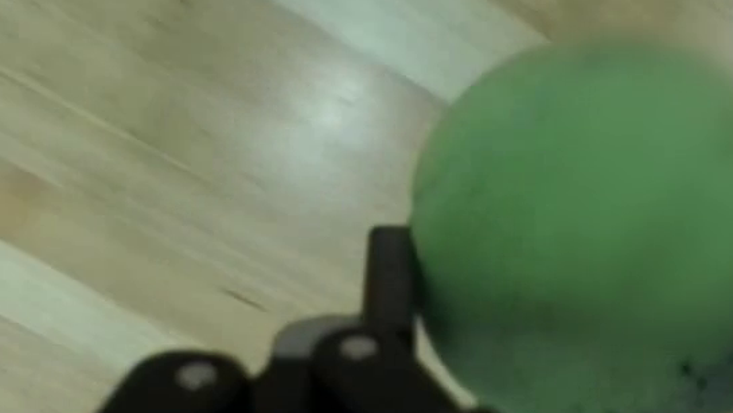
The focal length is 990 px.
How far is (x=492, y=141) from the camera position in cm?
14.7

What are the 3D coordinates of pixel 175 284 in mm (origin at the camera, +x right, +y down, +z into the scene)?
(-53, 22, 281)

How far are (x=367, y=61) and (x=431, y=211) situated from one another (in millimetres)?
88

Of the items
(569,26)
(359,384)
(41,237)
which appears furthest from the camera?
(41,237)

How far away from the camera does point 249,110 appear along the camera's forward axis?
0.805 ft

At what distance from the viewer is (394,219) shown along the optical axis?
0.255 metres

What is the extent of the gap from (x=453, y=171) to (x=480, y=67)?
83 millimetres

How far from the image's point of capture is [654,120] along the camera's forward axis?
14.0cm

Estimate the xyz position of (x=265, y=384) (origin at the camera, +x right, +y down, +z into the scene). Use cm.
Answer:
(-1.2, 2.2, 12.2)

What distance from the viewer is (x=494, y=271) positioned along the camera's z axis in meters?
0.142

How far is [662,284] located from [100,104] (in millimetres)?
163

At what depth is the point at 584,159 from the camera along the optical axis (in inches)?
5.49

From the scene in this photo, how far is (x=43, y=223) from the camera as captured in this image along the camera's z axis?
27.7 centimetres

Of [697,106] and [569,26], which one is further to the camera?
[569,26]

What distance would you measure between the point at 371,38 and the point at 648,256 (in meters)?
0.110

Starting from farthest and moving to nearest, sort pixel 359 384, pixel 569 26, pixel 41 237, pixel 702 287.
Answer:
pixel 41 237 → pixel 569 26 → pixel 702 287 → pixel 359 384

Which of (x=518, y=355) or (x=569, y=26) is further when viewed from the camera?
(x=569, y=26)

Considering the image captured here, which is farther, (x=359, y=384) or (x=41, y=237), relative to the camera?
(x=41, y=237)

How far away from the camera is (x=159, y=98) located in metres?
0.248

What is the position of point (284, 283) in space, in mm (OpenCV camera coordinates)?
(-22, 21, 273)

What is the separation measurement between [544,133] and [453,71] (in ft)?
0.290

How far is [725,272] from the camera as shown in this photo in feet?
0.443

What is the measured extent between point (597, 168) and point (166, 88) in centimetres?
13.7
